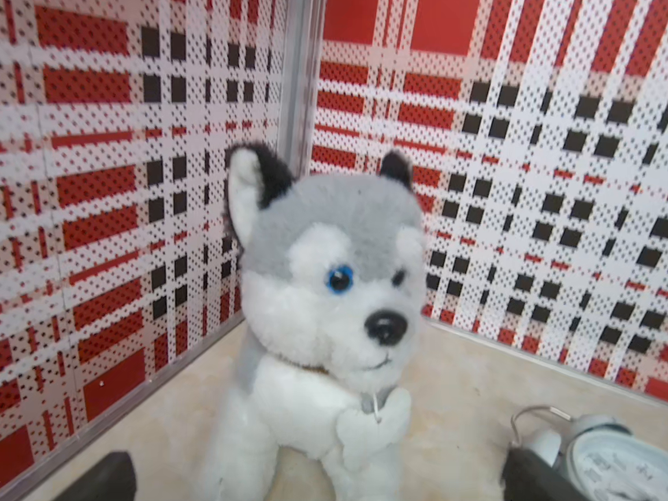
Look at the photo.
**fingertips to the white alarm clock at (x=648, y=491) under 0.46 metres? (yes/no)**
Yes.

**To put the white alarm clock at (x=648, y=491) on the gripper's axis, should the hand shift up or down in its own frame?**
Down.

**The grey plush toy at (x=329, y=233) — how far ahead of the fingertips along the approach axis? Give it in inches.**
Roughly 4.3 inches.

